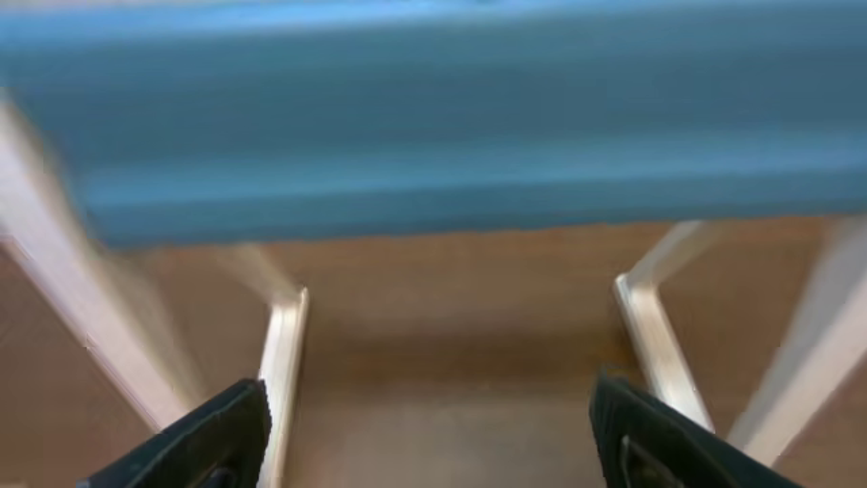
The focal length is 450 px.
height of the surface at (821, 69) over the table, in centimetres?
25.8 cm
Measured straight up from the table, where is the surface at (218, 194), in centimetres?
23.2 cm
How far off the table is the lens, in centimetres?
33.1 cm
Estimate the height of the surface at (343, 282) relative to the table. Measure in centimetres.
0.0 cm
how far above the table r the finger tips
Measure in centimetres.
23.5 cm
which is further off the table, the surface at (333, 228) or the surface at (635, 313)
The surface at (333, 228)
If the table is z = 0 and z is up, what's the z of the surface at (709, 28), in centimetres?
27.1 cm
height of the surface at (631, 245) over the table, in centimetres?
0.0 cm
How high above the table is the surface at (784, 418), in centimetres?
11.5 cm
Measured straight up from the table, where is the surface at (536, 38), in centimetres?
27.1 cm
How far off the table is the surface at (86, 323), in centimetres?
19.1 cm
